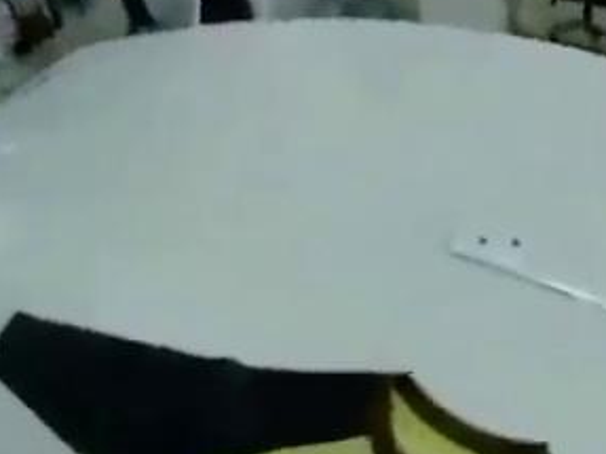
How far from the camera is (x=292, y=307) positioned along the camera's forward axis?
0.400 meters

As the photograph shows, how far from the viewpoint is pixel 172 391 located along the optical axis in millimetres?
356

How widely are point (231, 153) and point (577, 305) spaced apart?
471mm

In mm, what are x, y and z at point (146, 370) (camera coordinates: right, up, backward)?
(-143, -129, -378)

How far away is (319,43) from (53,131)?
24.47 inches

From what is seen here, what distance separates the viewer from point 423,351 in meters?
0.340

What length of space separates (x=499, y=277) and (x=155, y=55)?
1.056m

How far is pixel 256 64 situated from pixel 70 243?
512 millimetres

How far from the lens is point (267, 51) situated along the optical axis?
90.2 centimetres

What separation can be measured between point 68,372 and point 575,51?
96.1cm

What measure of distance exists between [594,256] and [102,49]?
5.184 feet

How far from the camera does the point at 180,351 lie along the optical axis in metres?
0.387

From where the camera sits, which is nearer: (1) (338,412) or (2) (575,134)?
(1) (338,412)

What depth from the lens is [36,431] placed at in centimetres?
34.7

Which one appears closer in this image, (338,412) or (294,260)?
(338,412)

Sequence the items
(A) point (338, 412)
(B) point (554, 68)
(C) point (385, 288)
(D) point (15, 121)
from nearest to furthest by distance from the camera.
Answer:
(A) point (338, 412), (C) point (385, 288), (B) point (554, 68), (D) point (15, 121)

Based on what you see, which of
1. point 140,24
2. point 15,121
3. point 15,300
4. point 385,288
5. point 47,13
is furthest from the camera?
point 47,13

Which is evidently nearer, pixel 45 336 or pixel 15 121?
pixel 45 336

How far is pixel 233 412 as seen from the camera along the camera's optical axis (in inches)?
13.00

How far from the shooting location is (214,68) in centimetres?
89.7

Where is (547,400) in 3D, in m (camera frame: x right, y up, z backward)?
(0.190, -0.120, -0.285)

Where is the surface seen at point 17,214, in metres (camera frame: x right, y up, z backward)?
(-0.490, 0.041, -0.670)

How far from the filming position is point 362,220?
46.4 cm
